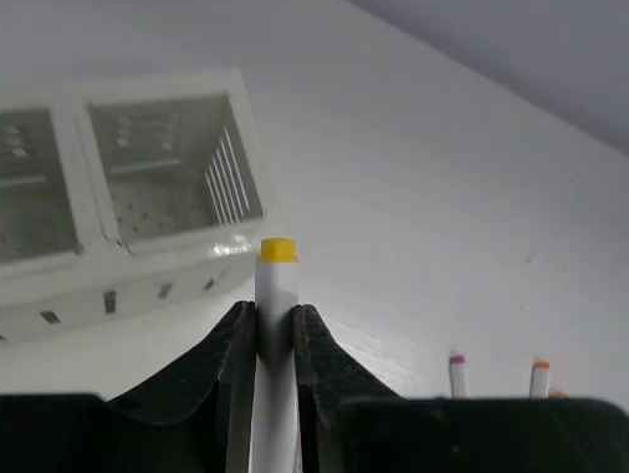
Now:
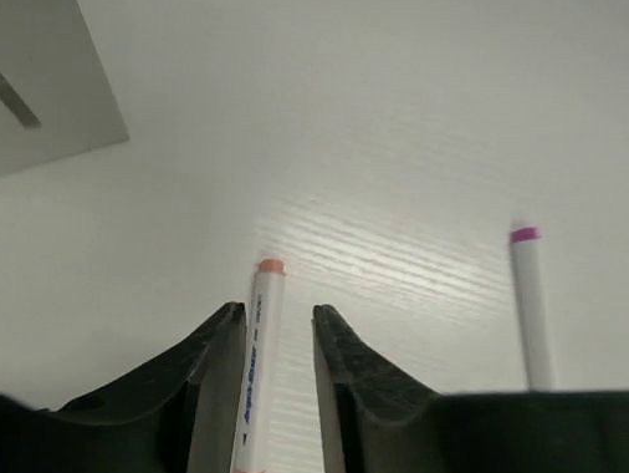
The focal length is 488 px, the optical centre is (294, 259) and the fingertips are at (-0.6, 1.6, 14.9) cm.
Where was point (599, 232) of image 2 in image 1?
[499, 359]
